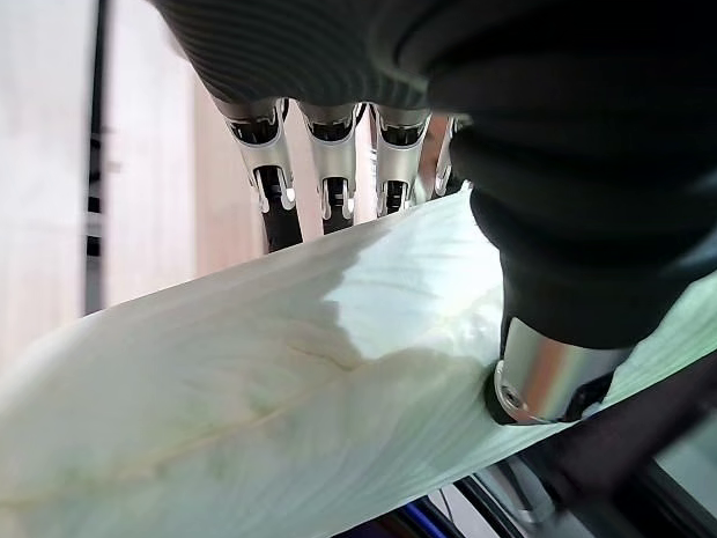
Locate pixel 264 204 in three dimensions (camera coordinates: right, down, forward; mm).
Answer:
(-40, -27, 158)

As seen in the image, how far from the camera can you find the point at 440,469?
0.09m

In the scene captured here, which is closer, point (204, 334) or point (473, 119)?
point (473, 119)

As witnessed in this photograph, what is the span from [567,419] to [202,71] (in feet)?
0.36

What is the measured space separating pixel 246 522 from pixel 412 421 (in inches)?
1.75

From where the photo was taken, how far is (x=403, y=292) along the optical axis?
3.69 inches

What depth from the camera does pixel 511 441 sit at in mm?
96

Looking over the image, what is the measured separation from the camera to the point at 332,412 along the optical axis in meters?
0.08

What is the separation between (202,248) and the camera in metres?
0.26

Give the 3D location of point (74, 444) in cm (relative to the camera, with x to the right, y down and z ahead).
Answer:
(-6.4, 4.0, 8.2)

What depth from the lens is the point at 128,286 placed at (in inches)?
8.76

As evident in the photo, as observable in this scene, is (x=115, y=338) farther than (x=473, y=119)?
Yes

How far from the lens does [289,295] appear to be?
0.310 ft

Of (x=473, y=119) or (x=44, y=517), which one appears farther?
(x=44, y=517)

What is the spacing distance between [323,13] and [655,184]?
1.83 inches

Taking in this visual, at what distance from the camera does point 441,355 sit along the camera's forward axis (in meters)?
0.09
